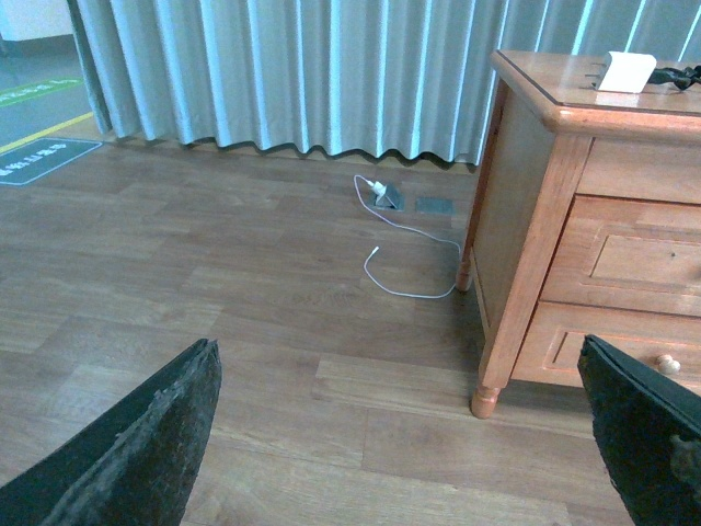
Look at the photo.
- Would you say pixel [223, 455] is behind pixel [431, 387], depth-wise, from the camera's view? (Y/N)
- N
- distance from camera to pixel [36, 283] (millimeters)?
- I'd estimate 1005 mm.
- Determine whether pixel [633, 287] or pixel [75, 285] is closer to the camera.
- Should be pixel [633, 287].
